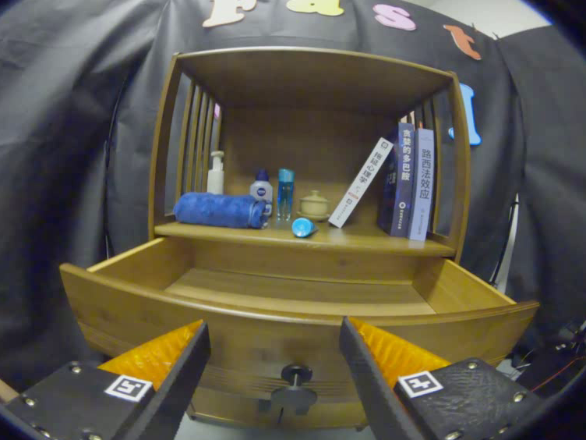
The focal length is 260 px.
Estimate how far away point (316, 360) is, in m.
0.174
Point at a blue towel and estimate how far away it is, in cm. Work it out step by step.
Pixel: (234, 211)
Edges: (174, 207), (263, 213)
Size in pixels = sqrt((263 - 174)**2 + (213 - 207)**2) = 89 px
True size ~ 16.6 cm
Depth = focal length * true size / size in pixels = 260 * 16.6 / 89 = 48.5 cm
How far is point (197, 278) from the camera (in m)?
0.469
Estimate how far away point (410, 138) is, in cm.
44.3
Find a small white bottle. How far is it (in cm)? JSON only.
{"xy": [213, 184], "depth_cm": 62.4}
